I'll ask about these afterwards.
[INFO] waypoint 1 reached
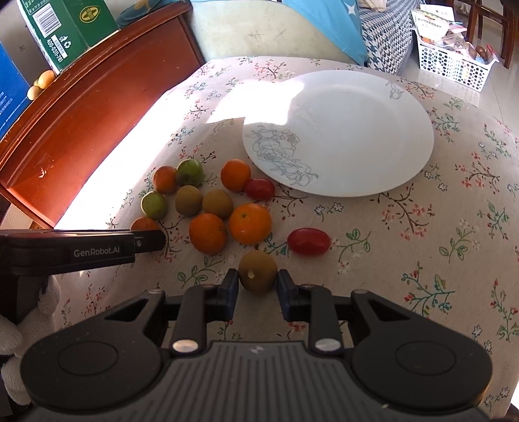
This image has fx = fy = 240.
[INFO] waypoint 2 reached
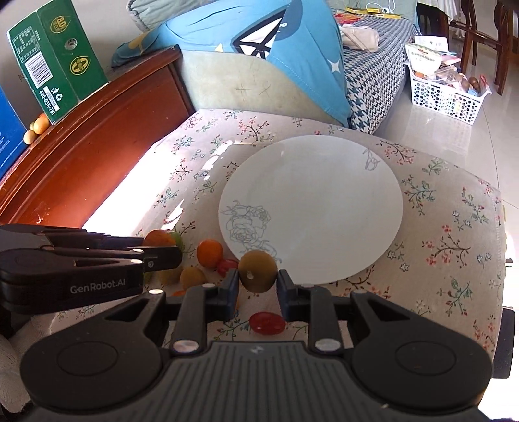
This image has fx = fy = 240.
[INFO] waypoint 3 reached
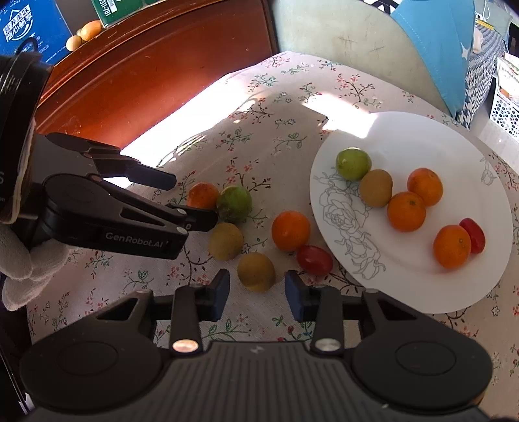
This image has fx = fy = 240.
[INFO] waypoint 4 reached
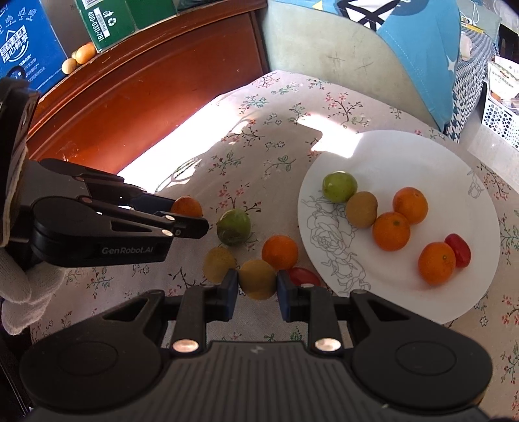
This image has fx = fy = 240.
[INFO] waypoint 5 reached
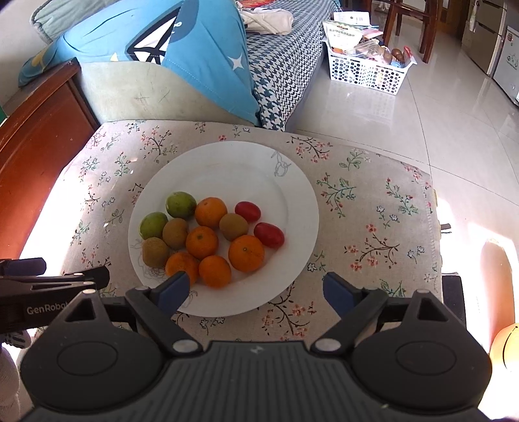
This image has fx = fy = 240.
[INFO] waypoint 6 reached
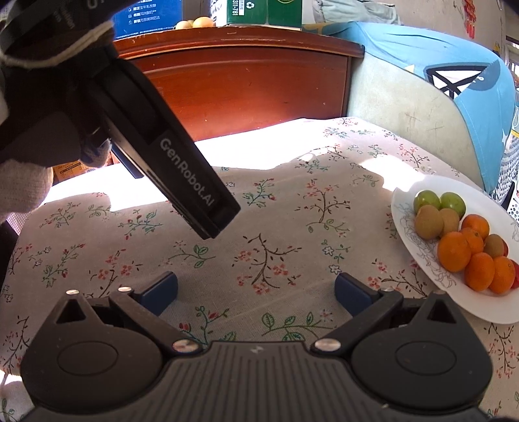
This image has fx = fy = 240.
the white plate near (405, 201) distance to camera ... 20.4 centimeters
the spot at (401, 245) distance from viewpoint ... 17.8 centimeters
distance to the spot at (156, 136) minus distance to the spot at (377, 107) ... -30.3 centimeters
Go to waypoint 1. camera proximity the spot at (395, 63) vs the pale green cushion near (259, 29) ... The pale green cushion near (259, 29)
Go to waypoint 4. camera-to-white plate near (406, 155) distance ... 21.5 centimeters
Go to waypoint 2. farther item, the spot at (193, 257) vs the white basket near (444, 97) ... The white basket near (444, 97)
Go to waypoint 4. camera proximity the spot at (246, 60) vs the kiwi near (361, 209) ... The kiwi near (361, 209)
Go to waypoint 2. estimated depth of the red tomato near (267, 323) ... 18.7 centimeters
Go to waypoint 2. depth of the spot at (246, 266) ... 14.1 centimeters
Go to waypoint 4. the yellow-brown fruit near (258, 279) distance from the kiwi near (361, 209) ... 10.1 centimeters
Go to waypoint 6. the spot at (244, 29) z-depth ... 25.6 centimeters
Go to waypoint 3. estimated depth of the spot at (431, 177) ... 15.3 centimeters
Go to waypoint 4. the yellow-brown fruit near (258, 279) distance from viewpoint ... 13.8 centimeters
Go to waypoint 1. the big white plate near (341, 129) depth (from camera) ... 22.7 centimeters
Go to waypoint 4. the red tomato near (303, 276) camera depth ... 17.3 centimeters
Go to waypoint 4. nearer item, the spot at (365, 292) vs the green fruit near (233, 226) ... The spot at (365, 292)
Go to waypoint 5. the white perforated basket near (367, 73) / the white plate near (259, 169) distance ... 98.9 centimeters
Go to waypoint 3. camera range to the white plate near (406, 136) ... 20.3 centimeters
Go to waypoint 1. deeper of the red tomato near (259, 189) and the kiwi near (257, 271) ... The red tomato
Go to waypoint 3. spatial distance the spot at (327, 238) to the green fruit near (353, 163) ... 6.2 centimeters
